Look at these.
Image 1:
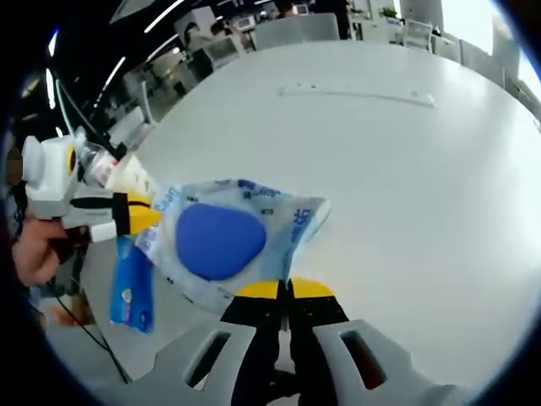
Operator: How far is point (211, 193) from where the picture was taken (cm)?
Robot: 19.3 cm
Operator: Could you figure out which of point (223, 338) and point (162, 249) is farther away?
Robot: Point (162, 249)
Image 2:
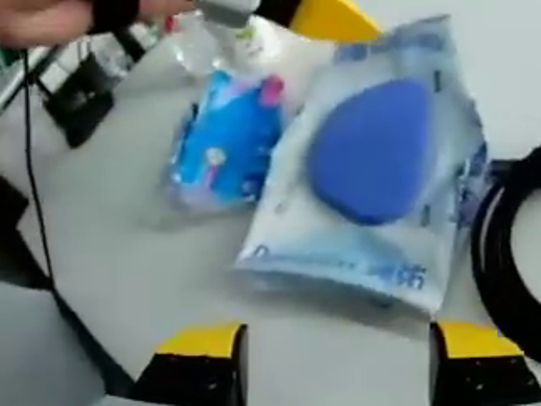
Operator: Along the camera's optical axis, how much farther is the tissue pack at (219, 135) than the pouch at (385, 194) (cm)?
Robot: 9.3 cm
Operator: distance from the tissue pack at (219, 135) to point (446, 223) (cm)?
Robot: 18.4 cm
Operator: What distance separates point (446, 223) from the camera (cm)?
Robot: 15.3 cm
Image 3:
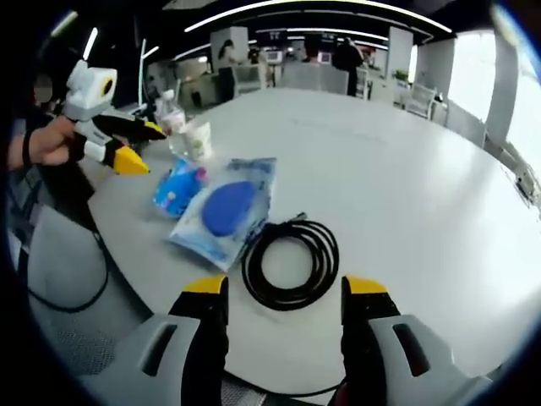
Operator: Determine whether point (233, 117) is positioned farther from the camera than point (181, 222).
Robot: Yep
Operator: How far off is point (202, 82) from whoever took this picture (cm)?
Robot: 324.8 cm
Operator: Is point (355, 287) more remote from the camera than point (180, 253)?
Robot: Nope
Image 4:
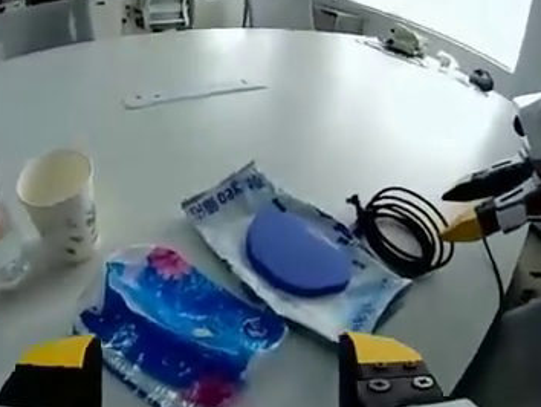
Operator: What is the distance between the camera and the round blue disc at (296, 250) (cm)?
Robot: 29.8 cm
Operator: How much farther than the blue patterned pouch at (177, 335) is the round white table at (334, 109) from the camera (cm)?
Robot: 41.5 cm
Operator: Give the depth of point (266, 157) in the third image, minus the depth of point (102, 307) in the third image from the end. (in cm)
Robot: 13.0 cm
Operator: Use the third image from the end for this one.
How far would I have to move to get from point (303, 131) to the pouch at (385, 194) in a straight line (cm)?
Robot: 8.3 cm
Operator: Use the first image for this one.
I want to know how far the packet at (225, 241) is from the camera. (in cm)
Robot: 15.6 cm
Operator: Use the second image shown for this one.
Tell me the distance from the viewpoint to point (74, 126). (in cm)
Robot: 45.9 cm
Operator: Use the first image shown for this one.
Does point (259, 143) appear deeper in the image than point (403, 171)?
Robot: Yep
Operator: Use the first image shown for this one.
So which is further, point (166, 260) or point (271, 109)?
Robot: Point (271, 109)
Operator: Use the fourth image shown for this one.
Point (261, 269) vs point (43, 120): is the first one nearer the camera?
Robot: Yep
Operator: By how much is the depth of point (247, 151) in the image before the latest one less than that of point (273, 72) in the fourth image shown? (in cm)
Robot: 32.9 cm
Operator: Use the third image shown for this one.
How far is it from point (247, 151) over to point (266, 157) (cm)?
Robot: 5.7 cm
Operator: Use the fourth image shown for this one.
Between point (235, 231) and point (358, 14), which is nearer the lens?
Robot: Point (235, 231)
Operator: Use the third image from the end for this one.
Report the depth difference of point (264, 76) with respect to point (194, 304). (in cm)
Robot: 9.2 cm
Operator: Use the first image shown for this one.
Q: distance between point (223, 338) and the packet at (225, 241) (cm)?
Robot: 10.8 cm
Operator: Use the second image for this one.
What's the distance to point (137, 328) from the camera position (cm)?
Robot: 22.2 cm
